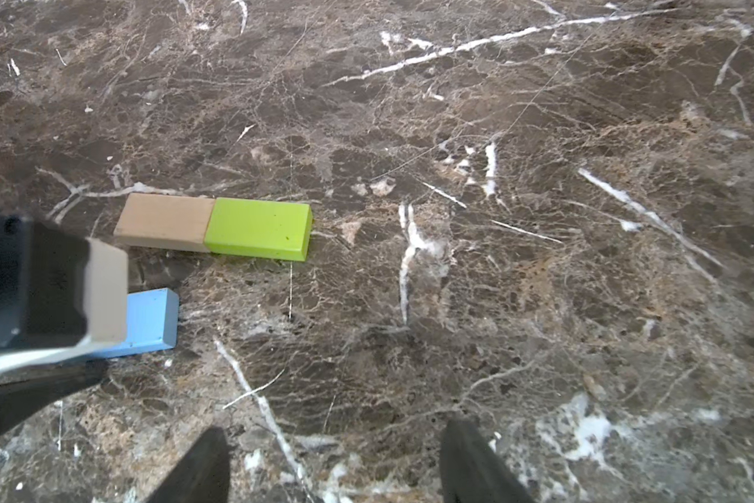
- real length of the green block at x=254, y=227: 6.2 cm
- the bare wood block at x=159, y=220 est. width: 3.2 cm
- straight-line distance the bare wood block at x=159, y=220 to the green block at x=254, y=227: 6.1 cm
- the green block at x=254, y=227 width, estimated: 3.2 cm
